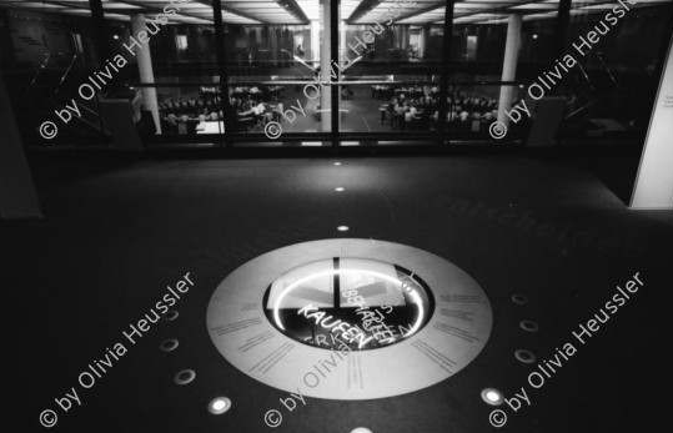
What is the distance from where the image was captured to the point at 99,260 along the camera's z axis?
3519 millimetres

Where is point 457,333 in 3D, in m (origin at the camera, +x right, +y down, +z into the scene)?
(0.74, 0.71, 2.56)

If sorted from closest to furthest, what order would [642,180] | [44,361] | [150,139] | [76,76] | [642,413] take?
[642,413] → [44,361] → [642,180] → [150,139] → [76,76]

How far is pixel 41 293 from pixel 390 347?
8.23 ft

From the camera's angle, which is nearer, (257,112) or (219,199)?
(219,199)

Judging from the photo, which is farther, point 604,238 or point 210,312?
point 604,238

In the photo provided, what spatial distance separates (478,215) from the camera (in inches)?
170

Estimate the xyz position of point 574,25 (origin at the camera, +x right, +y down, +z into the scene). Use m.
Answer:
(4.59, -3.68, 7.95)

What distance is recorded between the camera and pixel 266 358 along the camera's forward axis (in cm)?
238

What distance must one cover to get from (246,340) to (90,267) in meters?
1.71

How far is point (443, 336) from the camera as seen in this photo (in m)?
2.53

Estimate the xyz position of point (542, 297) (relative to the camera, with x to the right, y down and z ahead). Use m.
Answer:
(1.45, 0.57, 2.95)

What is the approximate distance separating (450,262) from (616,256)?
1448mm

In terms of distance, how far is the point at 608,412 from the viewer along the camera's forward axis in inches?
80.0

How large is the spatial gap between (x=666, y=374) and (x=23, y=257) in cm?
462

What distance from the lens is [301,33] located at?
19.7m

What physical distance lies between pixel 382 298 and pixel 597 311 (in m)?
1.44

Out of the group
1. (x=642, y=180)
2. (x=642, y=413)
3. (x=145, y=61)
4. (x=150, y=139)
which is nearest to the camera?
(x=642, y=413)

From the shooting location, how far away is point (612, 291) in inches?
119

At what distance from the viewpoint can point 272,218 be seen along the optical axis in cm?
427

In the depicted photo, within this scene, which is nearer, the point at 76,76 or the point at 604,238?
the point at 604,238

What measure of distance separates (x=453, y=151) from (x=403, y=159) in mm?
836

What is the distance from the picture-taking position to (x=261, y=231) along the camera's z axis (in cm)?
399
